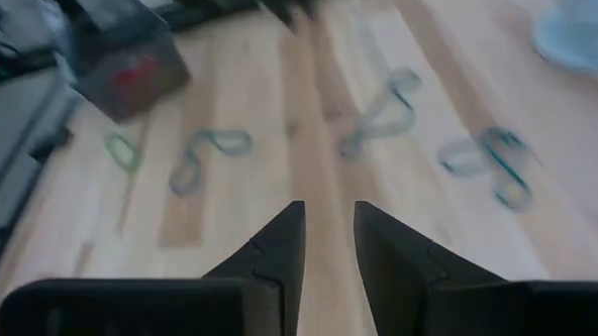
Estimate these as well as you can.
Input: What is the two-direction offset between the gripper axis and the bin at x=126, y=69 in cm? Use signs: + is right and up.
Output: [-22.3, 1.6]
Input: please estimate depth for the bin at x=126, y=69
Report lengths in cm.
Output: 39.6
